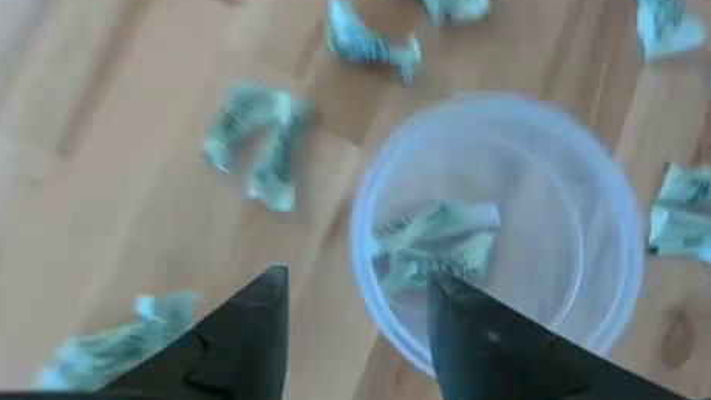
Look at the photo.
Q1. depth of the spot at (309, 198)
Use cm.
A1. I'd estimate 25.9 cm.

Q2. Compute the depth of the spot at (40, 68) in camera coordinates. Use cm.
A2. I'd say 24.7 cm.

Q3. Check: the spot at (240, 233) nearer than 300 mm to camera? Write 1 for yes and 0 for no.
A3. 1

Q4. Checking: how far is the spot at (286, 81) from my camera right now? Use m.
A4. Its depth is about 0.268 m.

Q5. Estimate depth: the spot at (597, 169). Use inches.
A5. About 7.5 in.

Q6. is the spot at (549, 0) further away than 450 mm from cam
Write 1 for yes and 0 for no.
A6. 0

